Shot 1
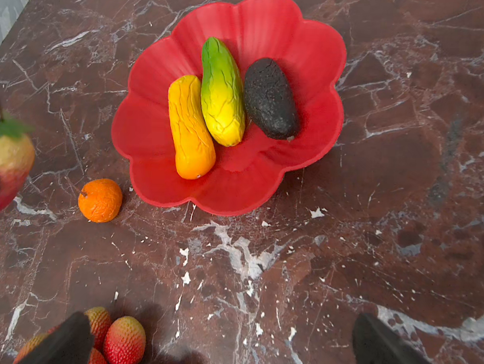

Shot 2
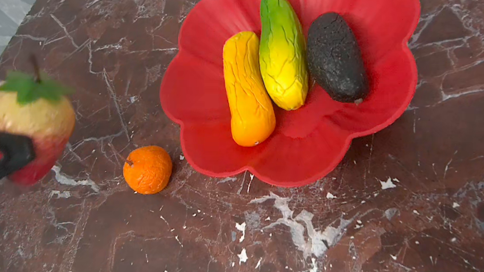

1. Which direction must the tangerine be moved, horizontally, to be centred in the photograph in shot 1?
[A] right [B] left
[A]
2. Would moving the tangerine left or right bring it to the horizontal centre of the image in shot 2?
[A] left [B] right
[B]
